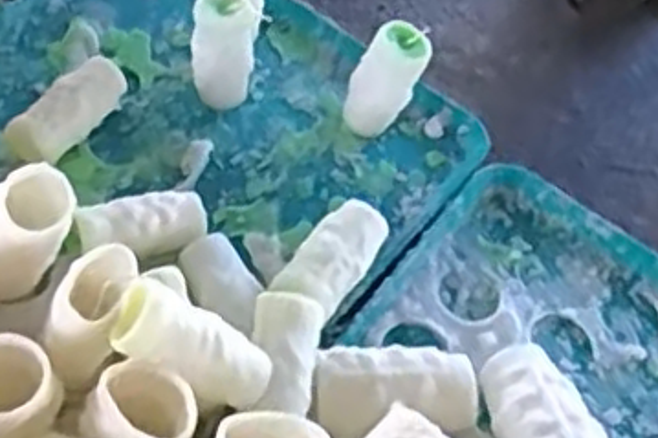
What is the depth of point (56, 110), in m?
0.926
